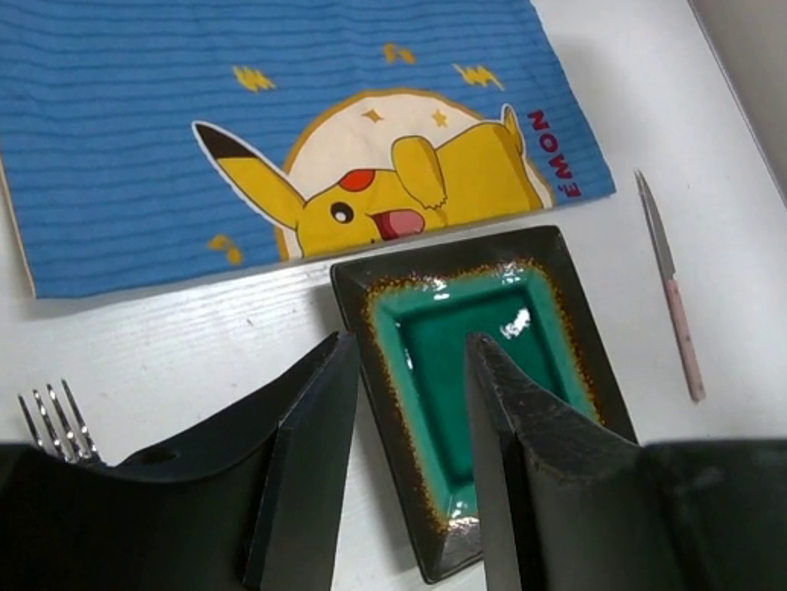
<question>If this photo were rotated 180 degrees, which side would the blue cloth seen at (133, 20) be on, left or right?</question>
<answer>right</answer>
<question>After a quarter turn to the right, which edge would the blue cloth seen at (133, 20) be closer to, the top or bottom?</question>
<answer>top</answer>
